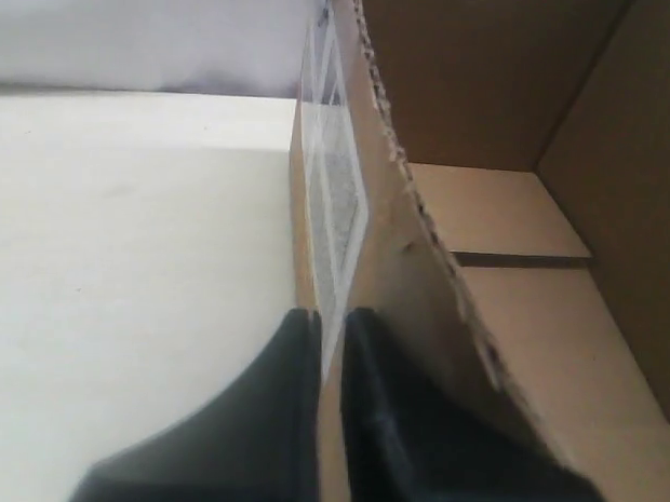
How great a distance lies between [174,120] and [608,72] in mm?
314

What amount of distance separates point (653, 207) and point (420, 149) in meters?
0.153

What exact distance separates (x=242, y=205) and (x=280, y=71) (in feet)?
0.505

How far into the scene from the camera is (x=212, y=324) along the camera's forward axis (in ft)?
0.991

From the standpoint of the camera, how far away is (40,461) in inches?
9.58

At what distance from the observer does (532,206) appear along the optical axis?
0.386 meters

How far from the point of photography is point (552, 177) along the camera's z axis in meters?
0.394

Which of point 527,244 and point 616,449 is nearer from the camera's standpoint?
point 616,449

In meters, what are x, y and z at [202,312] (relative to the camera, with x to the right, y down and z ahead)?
(-0.076, 0.035, 0.307)

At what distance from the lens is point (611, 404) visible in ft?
0.968

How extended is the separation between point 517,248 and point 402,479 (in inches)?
12.53

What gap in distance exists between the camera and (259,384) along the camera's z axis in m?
0.084

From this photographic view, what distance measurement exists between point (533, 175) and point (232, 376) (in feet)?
0.900

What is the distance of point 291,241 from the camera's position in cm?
35.3

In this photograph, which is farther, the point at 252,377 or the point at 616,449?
the point at 616,449

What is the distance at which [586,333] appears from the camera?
32.5 cm

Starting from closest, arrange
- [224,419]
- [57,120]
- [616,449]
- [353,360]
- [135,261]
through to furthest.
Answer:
[224,419], [353,360], [616,449], [135,261], [57,120]

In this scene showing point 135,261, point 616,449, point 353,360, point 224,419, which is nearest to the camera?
point 224,419

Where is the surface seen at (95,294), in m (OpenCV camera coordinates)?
(-0.136, 0.024, 0.305)

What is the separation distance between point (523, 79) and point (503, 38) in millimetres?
37

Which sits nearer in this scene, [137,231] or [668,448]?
[668,448]

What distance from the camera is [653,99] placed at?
0.301m

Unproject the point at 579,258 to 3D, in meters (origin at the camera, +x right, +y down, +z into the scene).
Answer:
(0.162, 0.005, 0.355)
